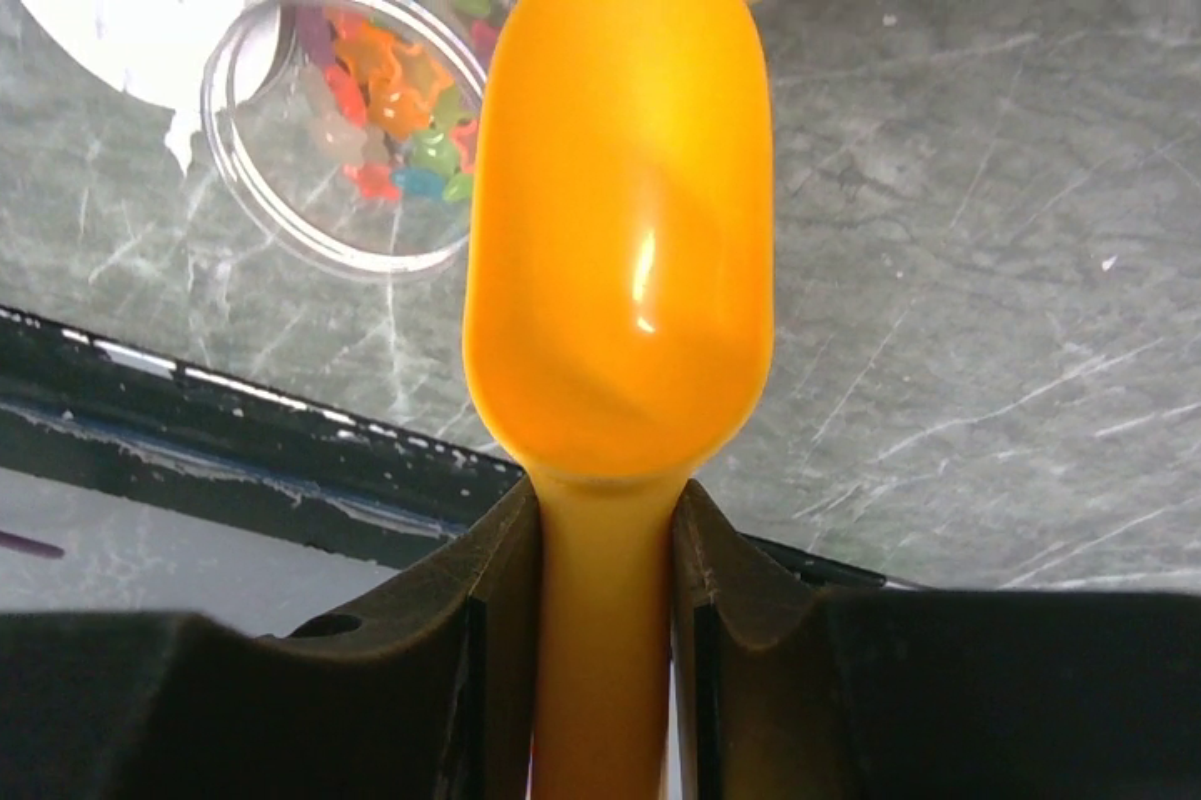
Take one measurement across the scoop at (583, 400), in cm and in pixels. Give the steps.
Real size ≈ 5.1 cm
Edge pixels: (474, 400), (756, 400)
Size in the image = 756 − 474 = 282 px
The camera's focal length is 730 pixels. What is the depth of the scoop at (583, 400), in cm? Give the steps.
Depth = focal length × real size / size in the image = 730 × 5.1 / 282 = 13.2 cm
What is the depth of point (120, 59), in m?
0.23
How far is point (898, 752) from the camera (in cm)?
3.0
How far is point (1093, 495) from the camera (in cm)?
37.1
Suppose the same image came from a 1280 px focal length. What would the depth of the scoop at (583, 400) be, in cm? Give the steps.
Depth = focal length × real size / size in the image = 1280 × 5.1 / 282 = 23.1 cm
